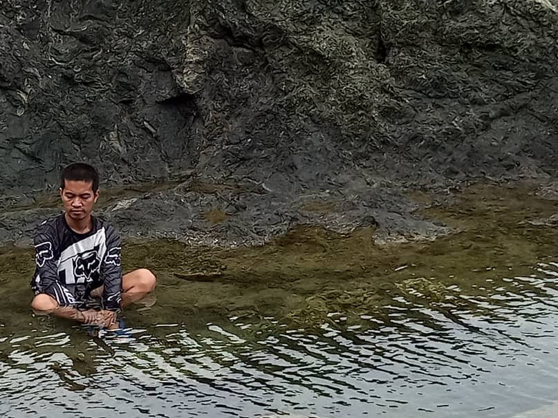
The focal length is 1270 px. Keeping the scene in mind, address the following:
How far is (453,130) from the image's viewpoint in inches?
364

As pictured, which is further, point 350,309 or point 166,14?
point 166,14

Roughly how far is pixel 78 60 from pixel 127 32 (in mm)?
450

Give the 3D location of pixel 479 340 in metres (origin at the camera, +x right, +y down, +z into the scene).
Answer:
(1.03, 0.69, 6.73)

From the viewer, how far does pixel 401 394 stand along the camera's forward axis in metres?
6.13

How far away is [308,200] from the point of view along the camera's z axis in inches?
341

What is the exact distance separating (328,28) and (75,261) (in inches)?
129

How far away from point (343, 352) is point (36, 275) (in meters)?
1.78

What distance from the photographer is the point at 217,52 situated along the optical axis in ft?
30.9

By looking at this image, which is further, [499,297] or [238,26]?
[238,26]

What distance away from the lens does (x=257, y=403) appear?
6.00 m

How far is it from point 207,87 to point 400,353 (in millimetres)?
3428

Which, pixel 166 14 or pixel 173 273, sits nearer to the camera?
pixel 173 273

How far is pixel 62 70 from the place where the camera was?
925 cm

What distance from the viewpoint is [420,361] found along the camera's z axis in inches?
255

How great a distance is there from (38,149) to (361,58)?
2449 mm

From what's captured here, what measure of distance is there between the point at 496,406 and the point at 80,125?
4.25 metres

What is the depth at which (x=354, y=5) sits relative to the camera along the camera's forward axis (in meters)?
9.55

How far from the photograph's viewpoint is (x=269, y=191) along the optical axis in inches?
344

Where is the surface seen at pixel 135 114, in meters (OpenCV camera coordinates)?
(-1.05, -0.70, 9.30)

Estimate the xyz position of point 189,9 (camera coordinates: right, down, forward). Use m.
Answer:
(-0.67, -1.49, 9.47)
